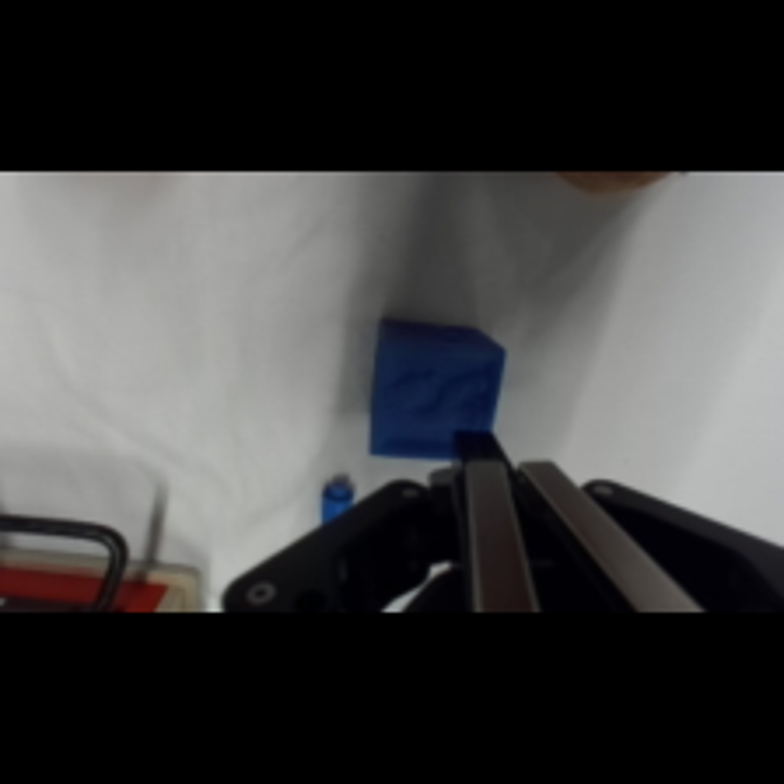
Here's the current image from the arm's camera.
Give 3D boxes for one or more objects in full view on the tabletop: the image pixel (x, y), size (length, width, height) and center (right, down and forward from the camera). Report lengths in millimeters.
1. blue cube: [432, 383], [56, 55, 55], [19, -4, 205] mm

